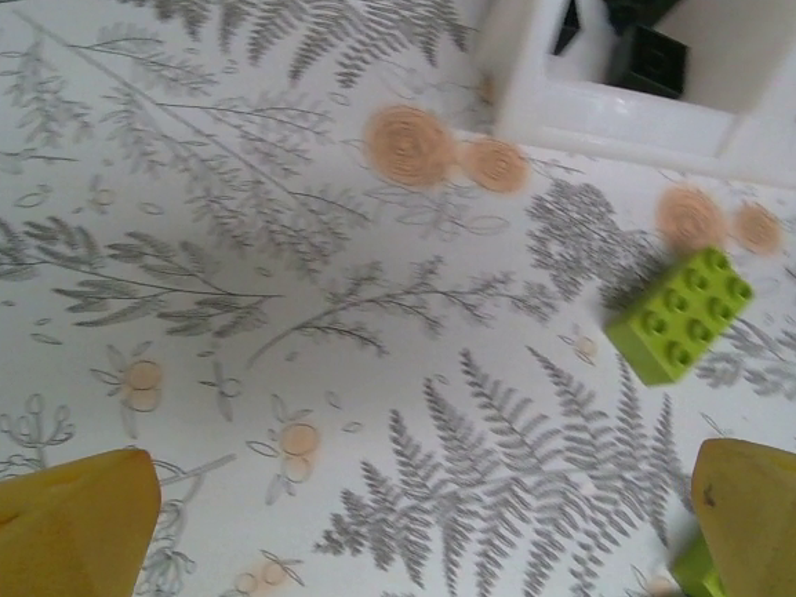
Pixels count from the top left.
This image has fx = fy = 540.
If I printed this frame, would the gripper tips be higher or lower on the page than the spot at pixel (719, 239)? The gripper tips are lower in the frame.
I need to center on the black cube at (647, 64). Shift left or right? For alignment with the black cube at (647, 64), the direction of travel is right.
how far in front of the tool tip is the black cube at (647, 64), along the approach Looking down the gripper's axis, the fingertips are behind the black cube at (647, 64) by 0.206 m.
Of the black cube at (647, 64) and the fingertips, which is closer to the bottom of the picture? The fingertips are closer to the bottom edge than the black cube at (647, 64).
